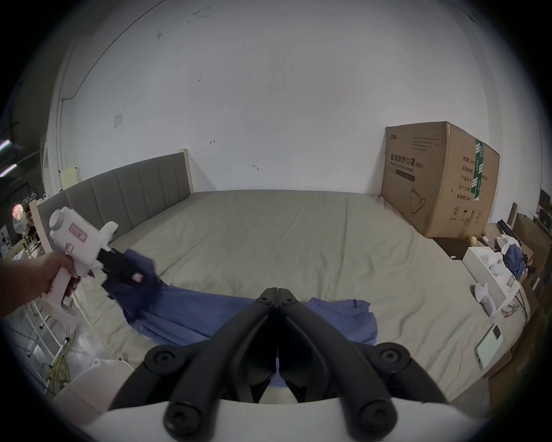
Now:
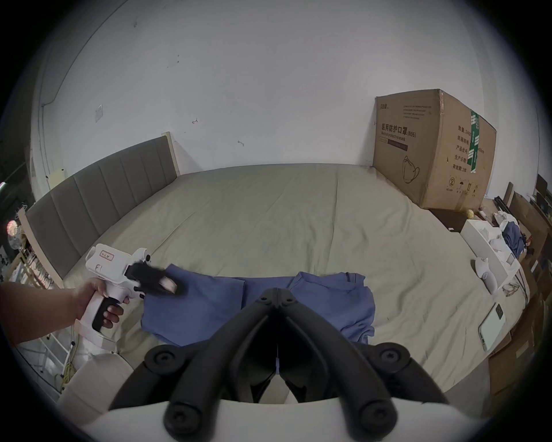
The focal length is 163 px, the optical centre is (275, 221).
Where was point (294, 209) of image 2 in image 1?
[306, 237]
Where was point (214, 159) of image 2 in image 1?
[228, 180]
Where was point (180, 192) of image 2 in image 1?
[194, 210]
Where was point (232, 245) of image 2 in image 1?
[247, 268]
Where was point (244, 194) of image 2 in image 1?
[258, 219]
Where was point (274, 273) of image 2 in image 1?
hidden
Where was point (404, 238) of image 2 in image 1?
[408, 267]
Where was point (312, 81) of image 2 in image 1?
[326, 111]
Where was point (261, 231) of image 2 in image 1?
[275, 257]
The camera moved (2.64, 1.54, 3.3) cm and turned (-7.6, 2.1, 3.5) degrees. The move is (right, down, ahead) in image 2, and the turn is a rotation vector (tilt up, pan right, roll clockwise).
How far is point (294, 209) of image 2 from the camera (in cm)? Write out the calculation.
Same point in image 1: (306, 237)
Lens distortion: small
With the camera's turn undone = (306, 237) rotated by (7.6, -2.1, -3.5) degrees = (300, 214)
Parallax in x = 300 − 294 = 6 px, too small to triangulate
Depth by eye ≈ 54.0 cm
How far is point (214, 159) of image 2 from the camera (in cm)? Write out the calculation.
Same point in image 1: (228, 180)
Lens distortion: too large to triangulate
Depth by eye ≈ 111.8 cm
